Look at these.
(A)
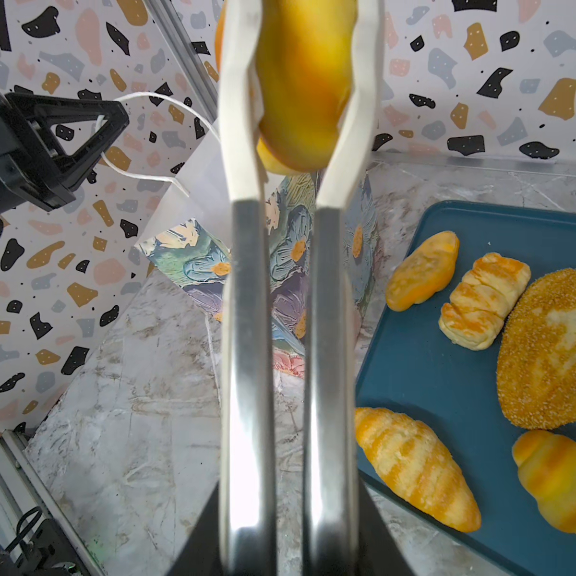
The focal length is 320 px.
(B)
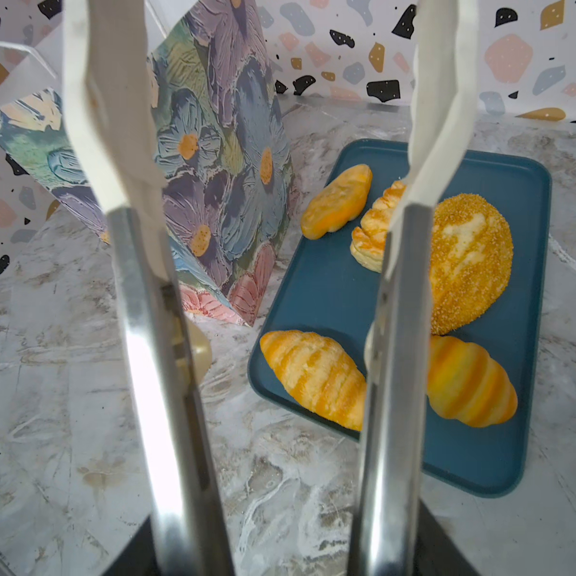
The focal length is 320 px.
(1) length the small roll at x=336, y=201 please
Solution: around 122 mm
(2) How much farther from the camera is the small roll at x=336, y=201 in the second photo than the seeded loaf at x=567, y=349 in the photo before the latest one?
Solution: 103 mm
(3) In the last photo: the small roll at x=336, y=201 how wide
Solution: around 56 mm
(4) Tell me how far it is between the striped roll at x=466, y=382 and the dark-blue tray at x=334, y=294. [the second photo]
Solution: around 164 mm
